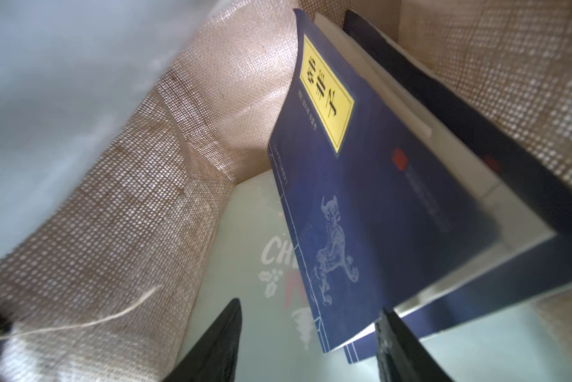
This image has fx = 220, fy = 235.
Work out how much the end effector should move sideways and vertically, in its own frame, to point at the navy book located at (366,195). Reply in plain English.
To center the navy book located at (366,195) on the tool axis, the gripper moves 2.6 cm to the right and 3.9 cm up.
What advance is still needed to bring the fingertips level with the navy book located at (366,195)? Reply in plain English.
The remaining forward travel before the fingers are even with the navy book located at (366,195) is 2.6 cm.
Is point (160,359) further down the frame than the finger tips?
Yes.
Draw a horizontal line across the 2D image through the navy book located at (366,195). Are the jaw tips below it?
Yes.
